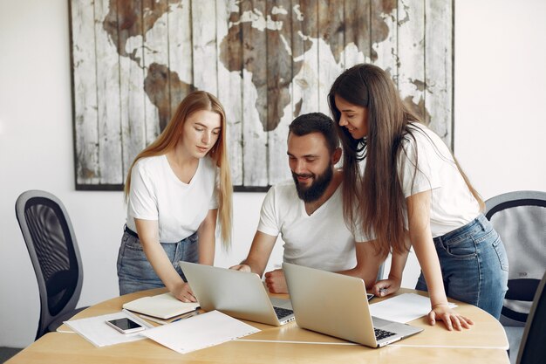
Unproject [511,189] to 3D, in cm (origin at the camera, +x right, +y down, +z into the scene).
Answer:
(117, 4, 306)

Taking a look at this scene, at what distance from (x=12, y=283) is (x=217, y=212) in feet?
5.75

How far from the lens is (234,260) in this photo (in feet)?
10.9

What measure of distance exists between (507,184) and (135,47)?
6.67ft

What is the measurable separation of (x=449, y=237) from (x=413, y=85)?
1278mm

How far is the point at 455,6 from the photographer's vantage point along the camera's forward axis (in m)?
3.02

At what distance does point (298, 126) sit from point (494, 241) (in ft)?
2.56

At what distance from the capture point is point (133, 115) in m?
3.34

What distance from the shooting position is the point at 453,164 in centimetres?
196

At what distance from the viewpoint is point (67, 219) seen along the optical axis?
269 cm

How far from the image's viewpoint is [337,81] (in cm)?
203

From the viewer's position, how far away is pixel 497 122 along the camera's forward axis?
3.05 m

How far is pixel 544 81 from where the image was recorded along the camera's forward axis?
3.00 m

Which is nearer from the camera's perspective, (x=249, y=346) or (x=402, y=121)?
(x=249, y=346)

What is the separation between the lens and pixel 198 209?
2416mm

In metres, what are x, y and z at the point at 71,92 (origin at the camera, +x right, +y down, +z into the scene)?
(-1.11, -0.49, 3.43)

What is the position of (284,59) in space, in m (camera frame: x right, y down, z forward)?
(0.06, -0.62, 3.17)

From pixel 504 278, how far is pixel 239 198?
1595 mm

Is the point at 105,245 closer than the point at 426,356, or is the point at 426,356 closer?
the point at 426,356

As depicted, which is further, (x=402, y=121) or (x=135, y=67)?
(x=135, y=67)

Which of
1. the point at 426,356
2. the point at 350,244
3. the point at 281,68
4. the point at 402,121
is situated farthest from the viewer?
the point at 281,68

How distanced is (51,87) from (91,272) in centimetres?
105

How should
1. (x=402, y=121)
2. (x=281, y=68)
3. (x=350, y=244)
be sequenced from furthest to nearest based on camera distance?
(x=281, y=68) > (x=350, y=244) > (x=402, y=121)
